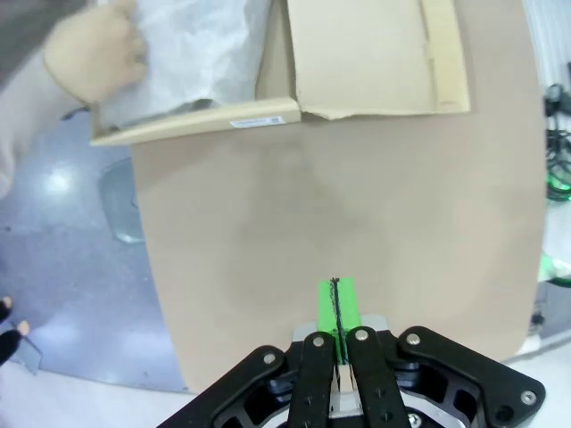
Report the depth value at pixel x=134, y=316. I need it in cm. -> 150.3
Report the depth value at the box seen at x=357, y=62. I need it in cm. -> 28.1
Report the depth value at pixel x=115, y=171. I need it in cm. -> 92.5
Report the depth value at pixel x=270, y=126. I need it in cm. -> 38.4
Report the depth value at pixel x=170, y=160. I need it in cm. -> 39.9
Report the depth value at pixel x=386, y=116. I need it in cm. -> 37.6
